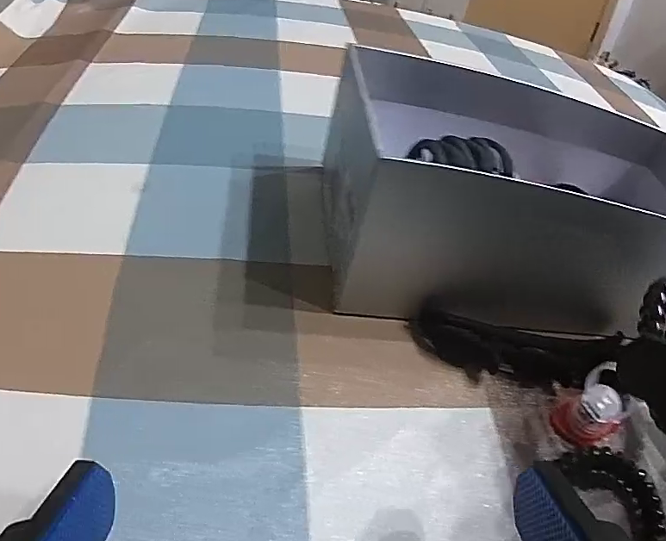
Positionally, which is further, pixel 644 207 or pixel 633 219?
pixel 644 207

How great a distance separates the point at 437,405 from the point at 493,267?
0.162 feet

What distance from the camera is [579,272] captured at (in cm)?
17.7

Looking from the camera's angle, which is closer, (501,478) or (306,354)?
(501,478)

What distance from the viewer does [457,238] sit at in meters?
0.16

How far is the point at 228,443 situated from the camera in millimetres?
141

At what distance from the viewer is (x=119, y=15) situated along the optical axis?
0.38 meters

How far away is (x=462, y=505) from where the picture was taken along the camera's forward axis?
0.14m

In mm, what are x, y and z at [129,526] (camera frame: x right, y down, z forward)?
(-52, 65, 117)

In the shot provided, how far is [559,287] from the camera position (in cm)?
18.2

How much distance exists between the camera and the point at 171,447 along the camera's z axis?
136 millimetres

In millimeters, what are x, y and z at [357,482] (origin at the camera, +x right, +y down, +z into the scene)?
(7, 59, 140)

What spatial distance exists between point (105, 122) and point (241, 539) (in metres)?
0.22

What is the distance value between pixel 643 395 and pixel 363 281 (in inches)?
3.77

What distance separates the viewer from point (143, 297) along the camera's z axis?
0.570 feet

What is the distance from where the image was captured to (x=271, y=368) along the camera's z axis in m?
0.16

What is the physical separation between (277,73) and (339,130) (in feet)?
0.47

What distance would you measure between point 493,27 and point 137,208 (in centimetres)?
231.3

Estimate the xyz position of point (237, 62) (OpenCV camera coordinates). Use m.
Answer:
(-0.062, -0.140, 0.333)

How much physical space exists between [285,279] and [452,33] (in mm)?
410

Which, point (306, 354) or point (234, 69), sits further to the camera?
point (234, 69)

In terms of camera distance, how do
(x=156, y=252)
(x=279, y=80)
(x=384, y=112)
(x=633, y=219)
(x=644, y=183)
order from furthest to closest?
1. (x=279, y=80)
2. (x=644, y=183)
3. (x=384, y=112)
4. (x=156, y=252)
5. (x=633, y=219)

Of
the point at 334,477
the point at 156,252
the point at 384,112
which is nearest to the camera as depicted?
the point at 334,477
